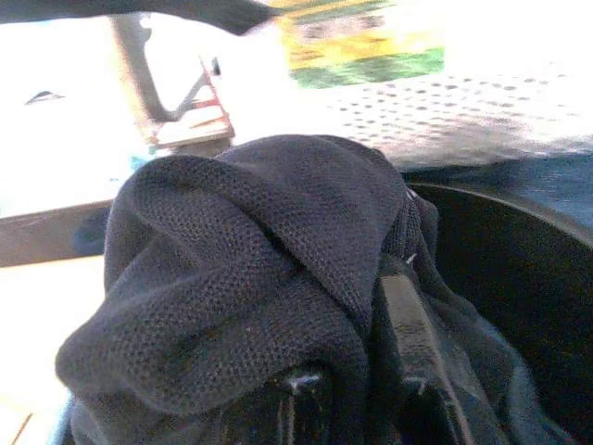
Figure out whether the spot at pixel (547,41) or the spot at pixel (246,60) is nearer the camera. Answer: The spot at pixel (547,41).
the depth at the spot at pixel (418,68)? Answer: Approximately 21.2 cm.
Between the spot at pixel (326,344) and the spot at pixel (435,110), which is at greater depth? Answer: The spot at pixel (435,110).
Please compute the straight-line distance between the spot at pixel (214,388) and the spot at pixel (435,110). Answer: Approximately 22.1 cm.
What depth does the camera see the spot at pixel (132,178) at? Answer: Approximately 7.3 cm.
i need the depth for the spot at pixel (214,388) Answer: Approximately 5.7 cm.
